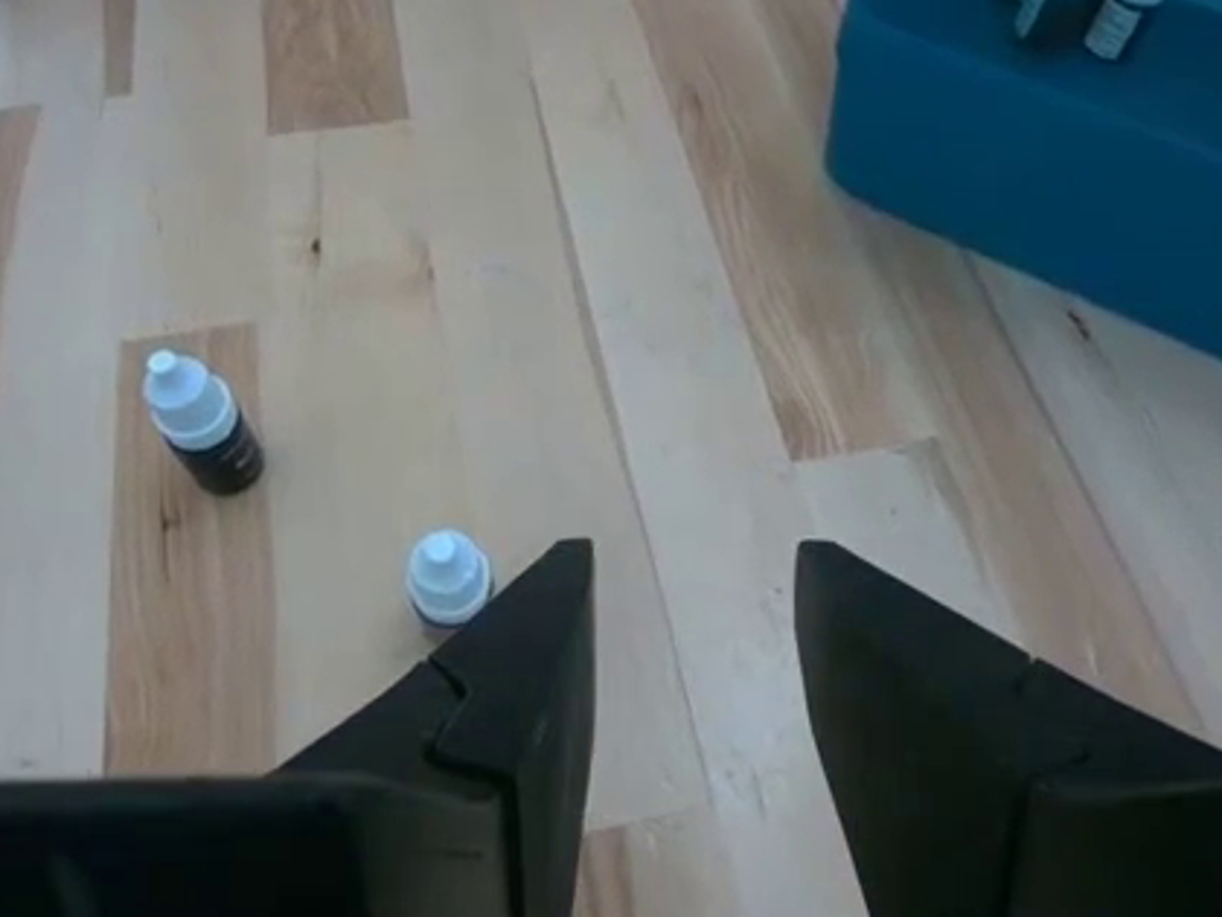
Query: If I stand where the camera is, which way do I move my hand to go from the small bottle located at (199,417) to the white cap located at (449,572), left or right?
Result: right
Query: In the camera image, the white cap located at (449,572) is absent from which side of the small bottle located at (199,417): left or right?
Result: left
